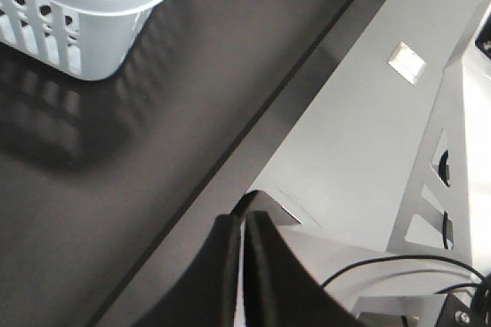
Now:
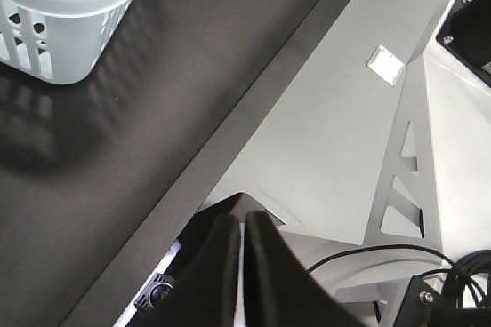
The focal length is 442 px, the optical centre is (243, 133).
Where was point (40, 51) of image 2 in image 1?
[69, 46]
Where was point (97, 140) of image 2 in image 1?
[123, 139]
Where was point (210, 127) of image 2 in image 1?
[237, 128]
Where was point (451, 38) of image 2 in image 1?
out of view
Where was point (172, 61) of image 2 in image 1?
[200, 58]
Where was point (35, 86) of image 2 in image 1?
[62, 81]
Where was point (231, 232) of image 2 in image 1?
on the gripper
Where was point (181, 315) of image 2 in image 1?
on the gripper
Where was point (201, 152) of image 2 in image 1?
[231, 156]
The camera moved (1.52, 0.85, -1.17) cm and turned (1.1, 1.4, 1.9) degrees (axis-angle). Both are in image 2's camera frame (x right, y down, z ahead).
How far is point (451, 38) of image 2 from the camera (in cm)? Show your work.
Match in image 1: out of view, so can't triangulate
Depth by eye ≈ 44.4 cm
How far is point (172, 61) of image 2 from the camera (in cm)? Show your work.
Match in image 1: (200, 58)
Lens distortion: small
With the camera's turn undone = (200, 58) rotated by (-1.1, -1.4, -1.9) degrees = (187, 68)
Parallax in x = 187 − 172 = 15 px
Pixels from centre = 187 − 243 = -56 px
Depth = (focal length × move right − pixels from centre × move ahead) / parallax = (442 × 1.52 − (-56) × (-1.17)) / 15 = (671.84 − 65.52) / 15 = 606.32 / 15 = 40.4 cm
